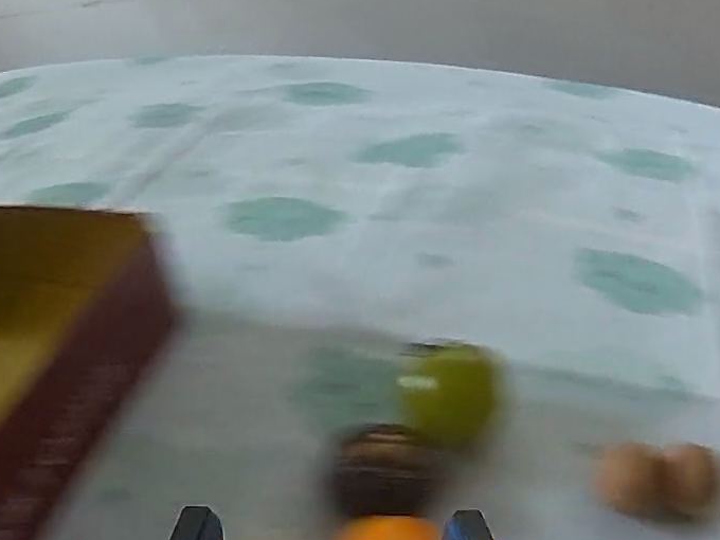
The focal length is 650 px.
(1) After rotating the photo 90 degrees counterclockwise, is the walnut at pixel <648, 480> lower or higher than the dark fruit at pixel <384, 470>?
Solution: Higher.
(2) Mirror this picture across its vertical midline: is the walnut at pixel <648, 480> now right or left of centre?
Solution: Left.
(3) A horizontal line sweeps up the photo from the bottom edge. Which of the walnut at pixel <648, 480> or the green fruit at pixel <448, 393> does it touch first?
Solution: The walnut.
